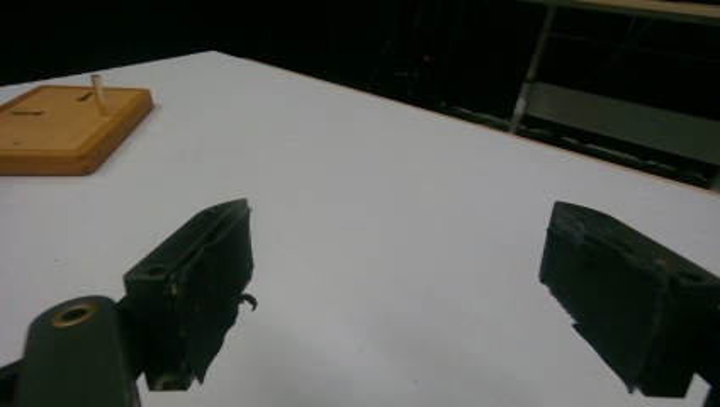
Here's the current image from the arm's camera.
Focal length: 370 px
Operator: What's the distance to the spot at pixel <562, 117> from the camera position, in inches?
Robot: The depth is 64.6 inches.
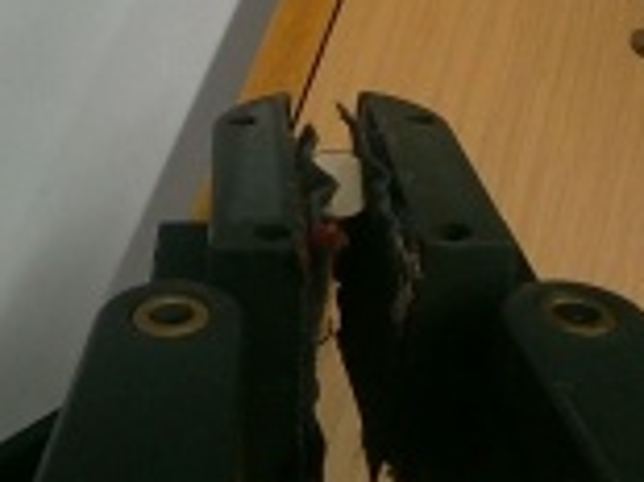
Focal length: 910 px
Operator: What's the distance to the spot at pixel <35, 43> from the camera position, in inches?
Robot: The depth is 6.0 inches.
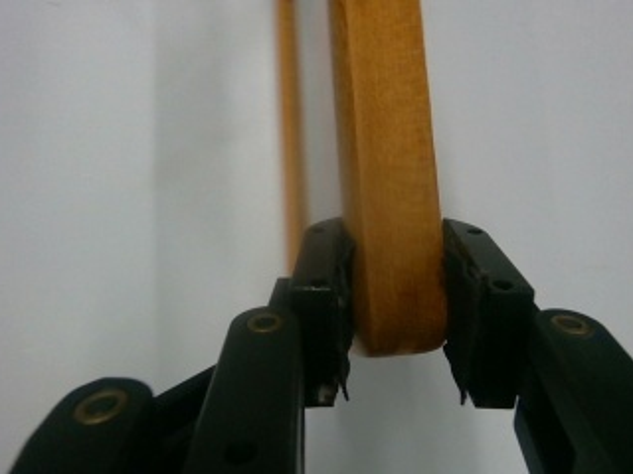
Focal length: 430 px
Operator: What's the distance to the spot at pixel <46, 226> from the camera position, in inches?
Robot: The depth is 7.4 inches.
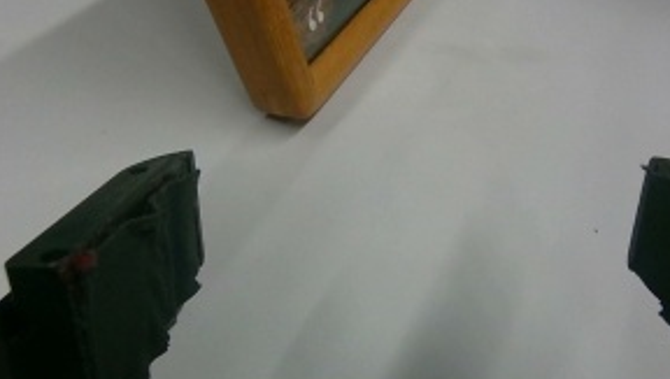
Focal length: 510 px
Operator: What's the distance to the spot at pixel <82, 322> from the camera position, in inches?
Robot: The depth is 2.6 inches.
